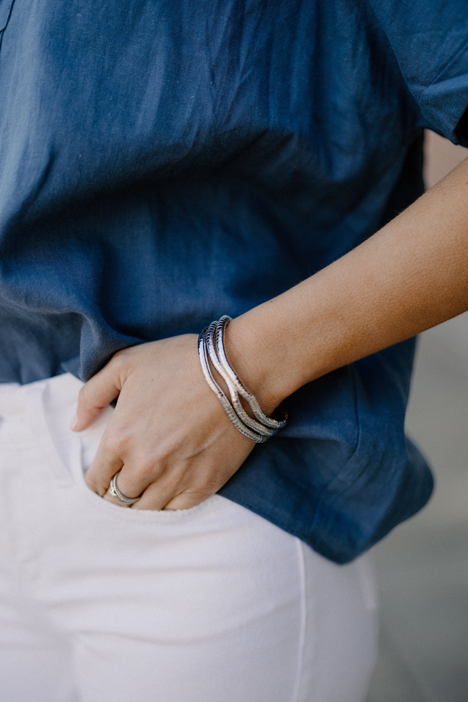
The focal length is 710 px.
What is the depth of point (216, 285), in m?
0.407
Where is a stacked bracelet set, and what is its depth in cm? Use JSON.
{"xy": [234, 386], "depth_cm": 36.8}
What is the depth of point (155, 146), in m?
0.362
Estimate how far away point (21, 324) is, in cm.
41.8
